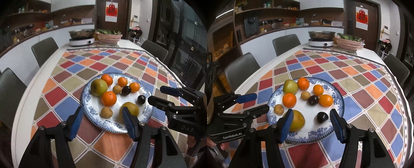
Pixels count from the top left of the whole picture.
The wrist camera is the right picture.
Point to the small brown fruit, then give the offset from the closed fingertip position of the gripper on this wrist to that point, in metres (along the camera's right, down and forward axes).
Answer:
[279, 109], offset (-0.083, 0.015, 0.056)

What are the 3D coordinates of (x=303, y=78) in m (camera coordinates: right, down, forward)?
(-0.026, -0.033, 0.246)

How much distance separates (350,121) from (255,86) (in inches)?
15.07

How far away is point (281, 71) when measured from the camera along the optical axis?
1.198 feet

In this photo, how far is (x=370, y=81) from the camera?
281 millimetres

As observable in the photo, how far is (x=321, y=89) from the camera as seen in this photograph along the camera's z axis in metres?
0.22

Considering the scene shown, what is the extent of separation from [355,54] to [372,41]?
1795 mm

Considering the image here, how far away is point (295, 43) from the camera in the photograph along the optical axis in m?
0.83

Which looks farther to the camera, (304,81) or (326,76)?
(326,76)

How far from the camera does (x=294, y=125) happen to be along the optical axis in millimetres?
145

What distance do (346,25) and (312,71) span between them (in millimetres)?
2007

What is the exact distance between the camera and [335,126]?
8.8cm

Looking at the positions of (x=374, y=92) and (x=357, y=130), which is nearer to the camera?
(x=357, y=130)

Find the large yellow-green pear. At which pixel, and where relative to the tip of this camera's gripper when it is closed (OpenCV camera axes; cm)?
(298,121), offset (-2.8, 2.7, 2.0)

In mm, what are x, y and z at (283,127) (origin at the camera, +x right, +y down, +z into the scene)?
(-30, 40, 74)

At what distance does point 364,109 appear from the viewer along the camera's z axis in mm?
191

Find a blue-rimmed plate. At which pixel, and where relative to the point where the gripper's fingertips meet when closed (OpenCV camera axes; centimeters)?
[323,134], offset (2.3, 5.8, 1.6)

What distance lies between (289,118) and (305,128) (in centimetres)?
8.6

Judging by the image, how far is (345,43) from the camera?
499 mm

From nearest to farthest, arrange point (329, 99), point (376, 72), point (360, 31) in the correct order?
point (329, 99), point (376, 72), point (360, 31)
